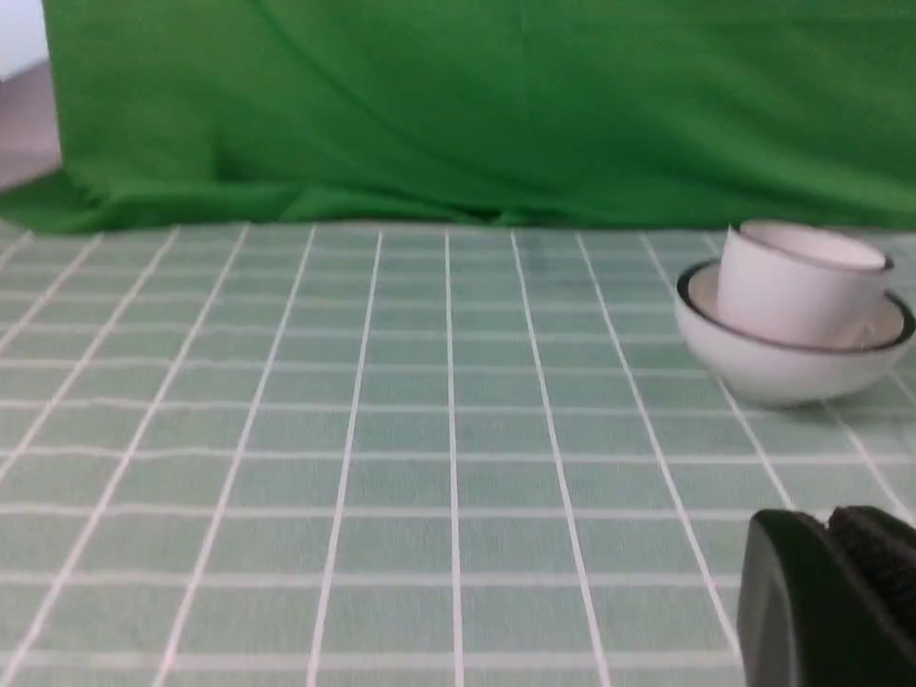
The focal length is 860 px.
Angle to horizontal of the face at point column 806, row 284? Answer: 89°
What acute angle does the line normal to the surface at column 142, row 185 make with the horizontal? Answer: 80°
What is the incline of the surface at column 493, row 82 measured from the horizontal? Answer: 90°
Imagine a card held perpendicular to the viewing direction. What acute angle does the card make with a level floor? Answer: 61°
